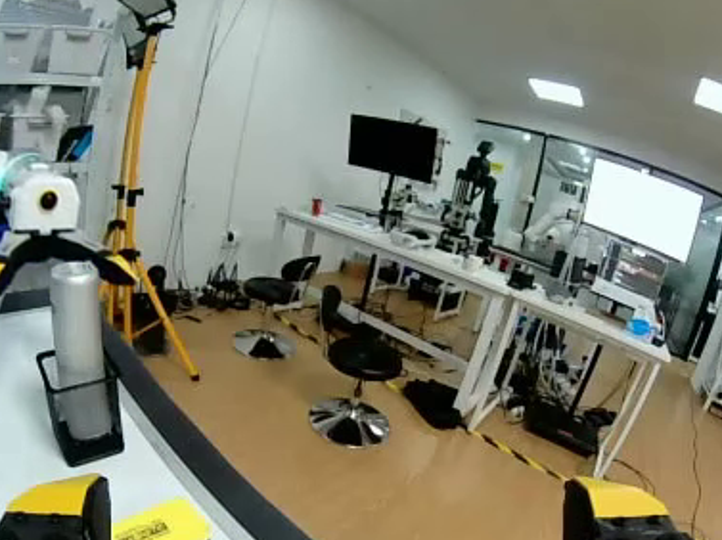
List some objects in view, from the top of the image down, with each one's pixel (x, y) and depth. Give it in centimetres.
- white storage bin: [75, 50]; 126.1 cm
- black monitor: [405, 150]; 235.2 cm
- silver cylindrical bottle: [73, 286]; 29.9 cm
- black stool: [286, 290]; 213.5 cm
- black stool: [353, 422]; 177.8 cm
- black mesh pen holder: [75, 452]; 33.1 cm

